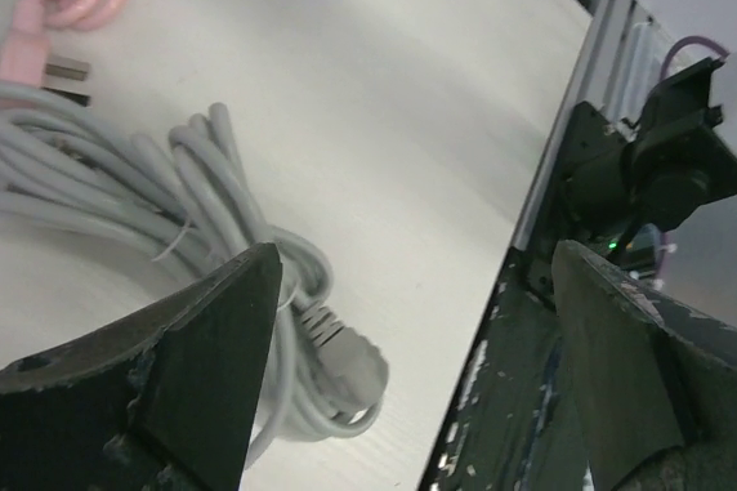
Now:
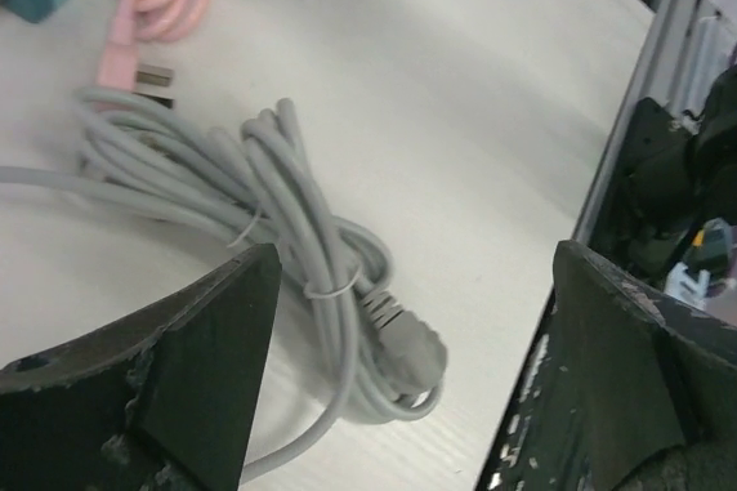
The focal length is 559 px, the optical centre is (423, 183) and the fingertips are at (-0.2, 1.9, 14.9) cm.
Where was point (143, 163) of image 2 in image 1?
[53, 169]
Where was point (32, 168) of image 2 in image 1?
out of view
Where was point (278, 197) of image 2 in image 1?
[209, 209]
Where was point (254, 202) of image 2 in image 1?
[182, 212]
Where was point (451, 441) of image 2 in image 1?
[390, 453]
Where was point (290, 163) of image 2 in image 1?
[223, 173]
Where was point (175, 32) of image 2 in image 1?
[92, 20]
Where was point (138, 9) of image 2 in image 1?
out of view
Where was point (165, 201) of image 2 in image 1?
[79, 212]
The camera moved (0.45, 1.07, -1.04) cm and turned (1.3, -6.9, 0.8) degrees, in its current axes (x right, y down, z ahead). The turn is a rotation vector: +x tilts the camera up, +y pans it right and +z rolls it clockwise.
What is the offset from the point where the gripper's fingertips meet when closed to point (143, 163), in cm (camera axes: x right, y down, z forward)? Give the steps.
Same point in image 1: (53, 169)
Lens distortion: small
With the camera's turn undone = (53, 169) rotated by (-1.3, 6.9, -0.8) degrees = (143, 187)
Parallax in y = 187 − 163 = 24 px
Pixels from centre = 187 − 183 = 4 px
Depth = (focal length × move down − pixels from centre × move ahead) ÷ parallax = (559 × 1.07 − 4 × (-1.04)) ÷ 24 = (598.13 − (-4.16)) ÷ 24 = 602.29 ÷ 24 = 25.1 cm
Right of the camera = (x − centre x) × depth ÷ focal length = (143 − 423) × 25.1 ÷ 559 = -12.6 cm
Down from the camera = (y − centre y) × depth ÷ focal length = (163 − 183) × 25.1 ÷ 559 = -0.9 cm
From the fingertips = (right, down, depth) − fingertips = (-12.6, -0.9, 25.1) − (-0.2, 1.9, 14.9) = (-12.4, -2.8, 10.2) cm
If I closed now, would that point be between the fingertips? no
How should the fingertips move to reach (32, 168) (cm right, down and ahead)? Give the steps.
Same point in image 1: out of view, so can't triangulate
Depth by eye ≈ 25.5 cm
Right of the camera ≈ -18.1 cm
Down from the camera ≈ -0.7 cm
From the fingertips = (right, down, depth) − fingertips = (-18.1, -0.7, 25.5) − (-0.2, 1.9, 14.9) = (-17.9, -2.6, 10.6) cm
If I closed now, would that point be between the fingertips? no
